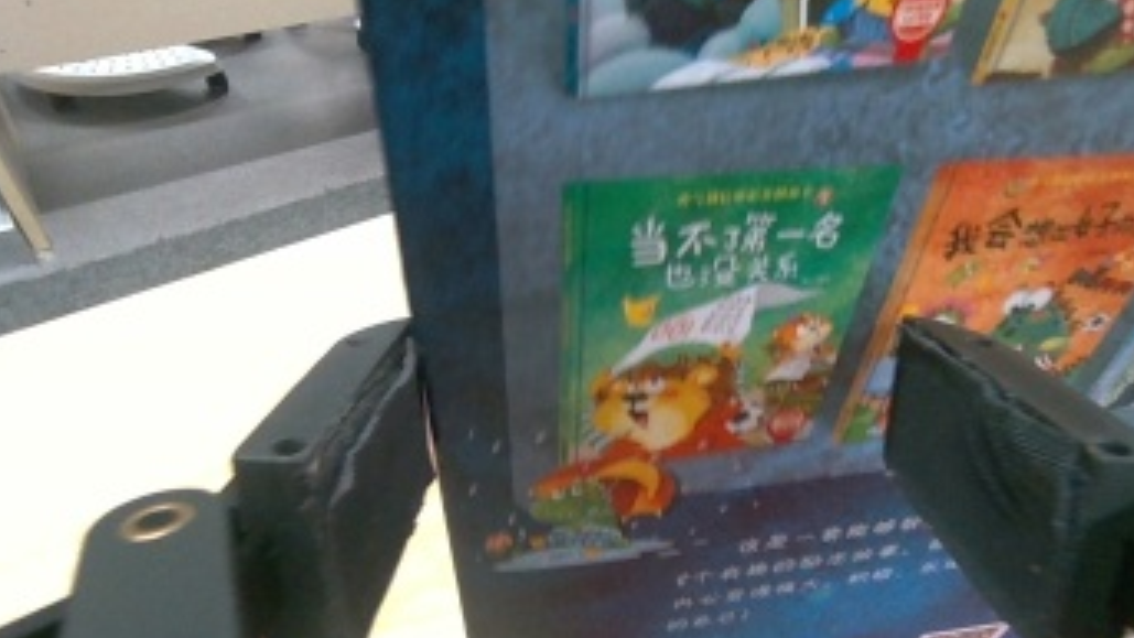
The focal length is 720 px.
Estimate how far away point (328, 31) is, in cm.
211.7
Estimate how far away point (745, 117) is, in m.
0.076
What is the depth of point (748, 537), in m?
0.136
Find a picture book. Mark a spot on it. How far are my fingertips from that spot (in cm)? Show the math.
Where the fingertips would meet: pixel (644, 371), depth ≈ 11.4 cm
Picture book: pixel (712, 4), depth ≈ 6.8 cm
Ahead = object depth − fingertip depth = 6.8 − 11.4 = -4.6 cm
Right of the fingertips ≈ 0.3 cm
Down from the fingertips ≈ -3.8 cm
Distance = √(ahead² + right² + down²) = √((-4.6)² + 0.3² + (-3.8)²) = 6.0 cm
